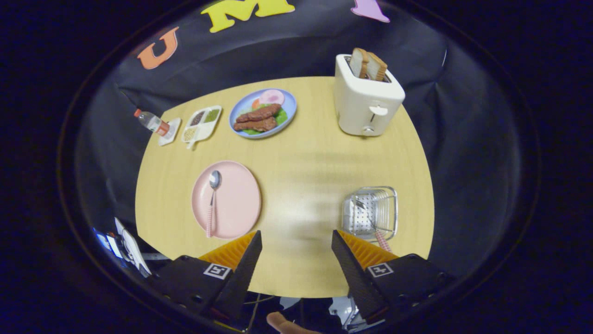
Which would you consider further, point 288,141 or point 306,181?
point 288,141

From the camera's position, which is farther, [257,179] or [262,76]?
[262,76]

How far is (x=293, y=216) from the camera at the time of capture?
0.308m

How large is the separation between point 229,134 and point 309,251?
42.1 centimetres

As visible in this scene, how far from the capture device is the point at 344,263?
0.309 ft

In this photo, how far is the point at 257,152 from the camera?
0.375 metres

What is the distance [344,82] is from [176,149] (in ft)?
1.956

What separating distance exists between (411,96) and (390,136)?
0.542 metres

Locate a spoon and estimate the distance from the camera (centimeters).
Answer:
(213,199), 33.0 centimeters

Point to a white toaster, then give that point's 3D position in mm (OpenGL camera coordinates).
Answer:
[365,99], at (120, 149, -228)

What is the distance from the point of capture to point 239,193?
0.331 m

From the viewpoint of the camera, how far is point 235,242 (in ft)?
0.354

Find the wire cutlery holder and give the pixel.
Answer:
[369, 210]

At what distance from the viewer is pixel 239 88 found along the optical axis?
19.06 inches

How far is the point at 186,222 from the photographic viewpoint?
1.026ft

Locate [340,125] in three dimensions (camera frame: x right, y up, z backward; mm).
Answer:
(102, 130, -362)

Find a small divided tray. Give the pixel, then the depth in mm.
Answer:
[203, 123], 412 mm

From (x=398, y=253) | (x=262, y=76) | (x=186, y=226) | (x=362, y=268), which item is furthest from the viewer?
(x=262, y=76)

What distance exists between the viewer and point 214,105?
0.464 meters

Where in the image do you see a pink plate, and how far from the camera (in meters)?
(236, 199), 0.327 meters

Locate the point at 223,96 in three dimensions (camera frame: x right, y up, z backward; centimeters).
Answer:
(-31.1, 34.0, -47.7)

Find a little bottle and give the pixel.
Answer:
(150, 121)

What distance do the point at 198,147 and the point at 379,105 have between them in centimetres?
51.8
